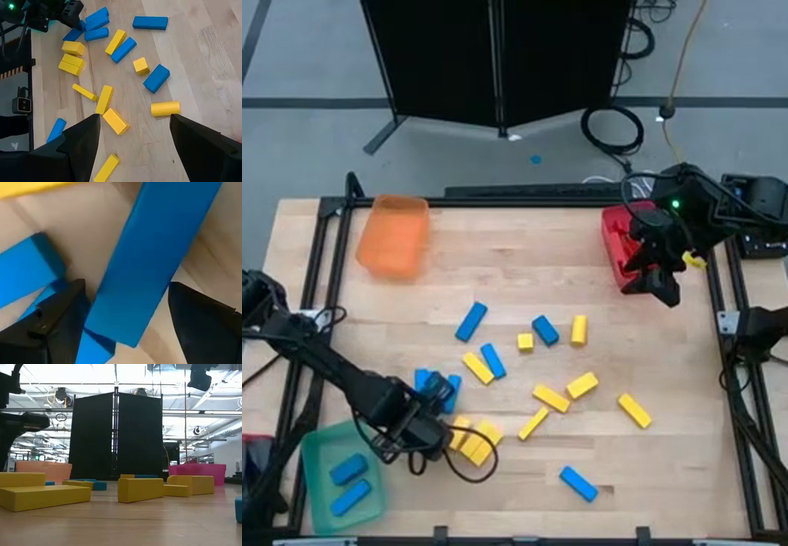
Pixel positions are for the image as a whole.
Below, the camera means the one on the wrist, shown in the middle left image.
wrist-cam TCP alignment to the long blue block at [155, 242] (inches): right 0, up 1
